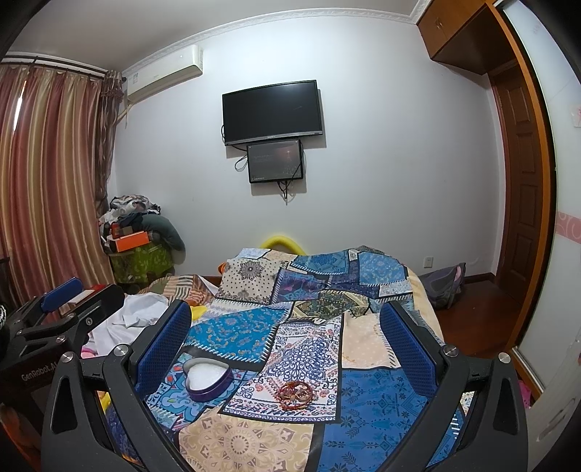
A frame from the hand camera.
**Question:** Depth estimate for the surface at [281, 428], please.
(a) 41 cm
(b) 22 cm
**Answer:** (b) 22 cm

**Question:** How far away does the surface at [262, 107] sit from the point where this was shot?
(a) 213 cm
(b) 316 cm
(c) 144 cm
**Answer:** (c) 144 cm

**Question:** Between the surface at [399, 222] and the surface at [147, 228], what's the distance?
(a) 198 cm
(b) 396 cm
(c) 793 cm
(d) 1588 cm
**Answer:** (a) 198 cm

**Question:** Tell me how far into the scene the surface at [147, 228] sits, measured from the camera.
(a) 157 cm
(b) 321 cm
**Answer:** (a) 157 cm

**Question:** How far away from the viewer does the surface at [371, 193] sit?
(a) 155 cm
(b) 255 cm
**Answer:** (a) 155 cm

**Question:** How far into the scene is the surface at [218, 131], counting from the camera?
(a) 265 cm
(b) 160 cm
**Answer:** (b) 160 cm

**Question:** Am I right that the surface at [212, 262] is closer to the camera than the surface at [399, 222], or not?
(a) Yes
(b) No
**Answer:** (b) No

